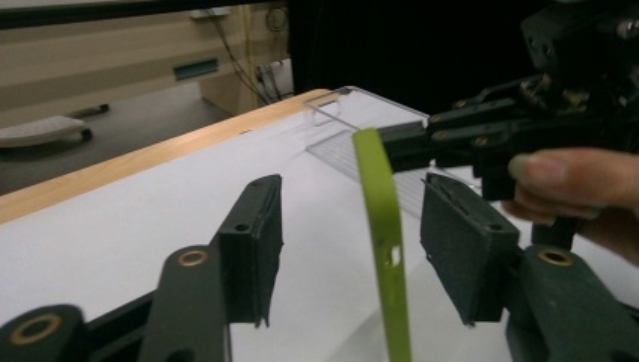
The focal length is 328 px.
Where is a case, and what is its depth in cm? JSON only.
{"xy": [380, 227], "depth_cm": 14.1}
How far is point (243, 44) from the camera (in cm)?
159.5
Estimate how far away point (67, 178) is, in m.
0.446
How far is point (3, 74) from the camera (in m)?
1.060
